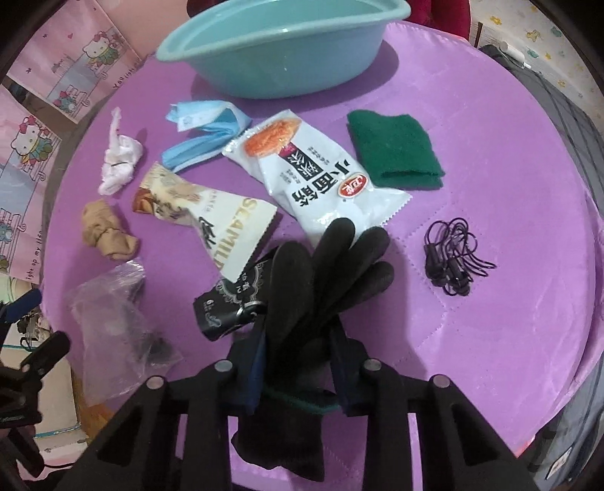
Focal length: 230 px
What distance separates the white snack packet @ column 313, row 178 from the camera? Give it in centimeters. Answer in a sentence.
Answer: The camera depth at the white snack packet @ column 313, row 178 is 14.6 cm.
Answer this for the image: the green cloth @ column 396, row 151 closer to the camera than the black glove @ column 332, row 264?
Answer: no
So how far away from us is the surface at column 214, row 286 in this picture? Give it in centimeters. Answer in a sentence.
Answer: Looking through the camera, the surface at column 214, row 286 is about 14.8 cm away.
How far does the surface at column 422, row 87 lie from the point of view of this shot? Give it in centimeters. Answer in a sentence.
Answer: The surface at column 422, row 87 sits 16.6 cm from the camera.
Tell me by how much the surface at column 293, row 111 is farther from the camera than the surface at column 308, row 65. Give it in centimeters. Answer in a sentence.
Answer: Along the optical axis, the surface at column 293, row 111 is offset behind the surface at column 308, row 65 by 4.8 cm.
